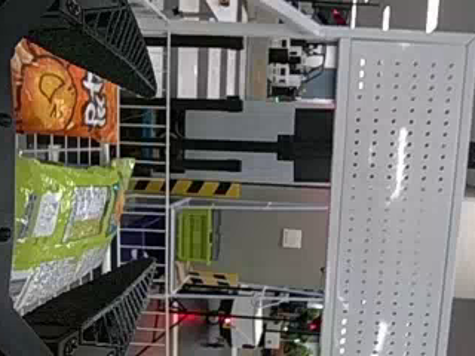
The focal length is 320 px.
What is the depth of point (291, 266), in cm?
221.4
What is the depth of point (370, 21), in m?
6.224
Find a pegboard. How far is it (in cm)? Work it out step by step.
Position in the image: (404, 80)
Edges: (332, 195), (458, 202)
Apparent span = sqrt((458 - 332)**2 + (202 - 195)**2) = 126 px
True span ~ 18.3 cm
Depth = focal length * true span / apparent span = 320 * 18.3 / 126 = 46.5 cm
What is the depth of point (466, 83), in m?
0.441
